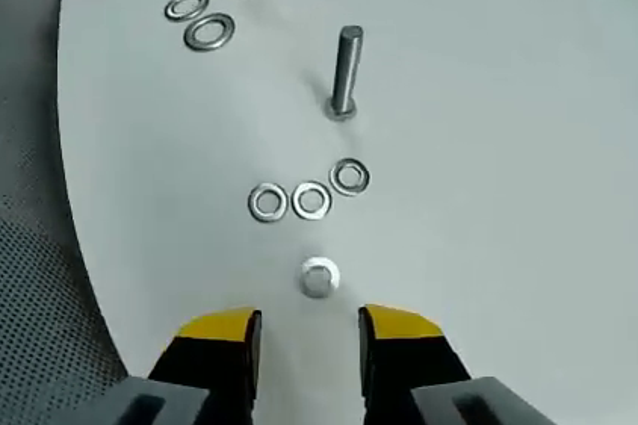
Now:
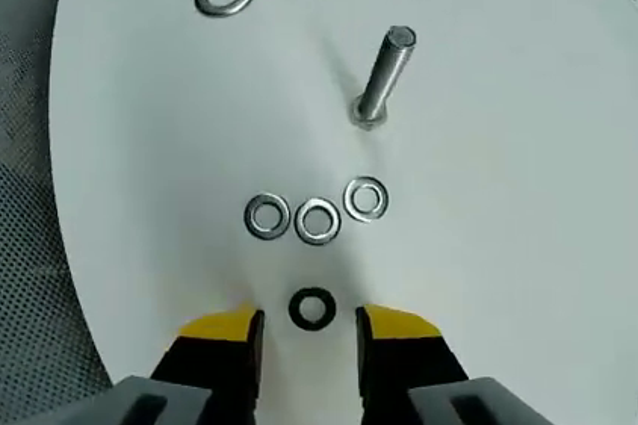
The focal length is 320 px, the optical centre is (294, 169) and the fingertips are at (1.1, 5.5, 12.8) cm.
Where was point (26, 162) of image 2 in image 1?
[34, 212]
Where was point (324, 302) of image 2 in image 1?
[326, 270]
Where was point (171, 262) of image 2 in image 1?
[183, 255]
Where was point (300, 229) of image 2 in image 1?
[297, 209]
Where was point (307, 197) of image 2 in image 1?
[299, 182]
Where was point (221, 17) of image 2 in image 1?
[208, 51]
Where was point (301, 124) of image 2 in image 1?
[285, 124]
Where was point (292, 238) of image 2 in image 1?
[291, 217]
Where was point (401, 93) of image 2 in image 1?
[367, 86]
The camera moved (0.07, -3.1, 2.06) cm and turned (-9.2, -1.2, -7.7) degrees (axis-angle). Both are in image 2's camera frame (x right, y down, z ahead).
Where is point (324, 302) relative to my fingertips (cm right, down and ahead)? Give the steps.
In image 1: (326, 270)
Lens distortion: small
Without the rotation = (326, 270) rotated by (9.2, 1.2, 7.7) degrees = (321, 220)
Shift in y = 220 - 302 = -82 px
Pixels from centre = 220 - 169 = 51 px
Depth = (focal length * move down - pixels from centre * move ahead) / shift = (320 * (-3.1) - 51 * 2.06) / (-82) = (-992 - 105.06) / (-82) = -1097.06 / (-82) = 13.4 cm
Right of the camera: about 1.3 cm
Down from the camera: about 5.9 cm
From the fingertips = (right, down, depth) - fingertips = (1.3, 5.9, 13.4) - (1.1, 5.5, 12.8) = (0.2, 0.4, 0.6) cm
Is that point where the fingertips would close? maybe
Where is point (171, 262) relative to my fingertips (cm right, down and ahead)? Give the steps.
In image 1: (183, 255)
Lens distortion: significant, but it mostly cancels in the depth
Without the rotation = (183, 255) rotated by (9.2, 1.2, 7.7) degrees = (186, 187)
Shift in y = 187 - 262 = -75 px
Pixels from centre = 187 - 169 = 18 px
Depth = (focal length * move down - pixels from centre * move ahead) / shift = (320 * (-3.1) - 18 * 2.06) / (-75) = (-992 - 37.08) / (-75) = -1029.08 / (-75) = 13.7 cm
Right of the camera: about -5.8 cm
Down from the camera: about 4.3 cm
From the fingertips = (right, down, depth) - fingertips = (-5.8, 4.3, 13.7) - (1.1, 5.5, 12.8) = (-6.9, -1.2, 0.9) cm
Is that point where the fingertips would close? no
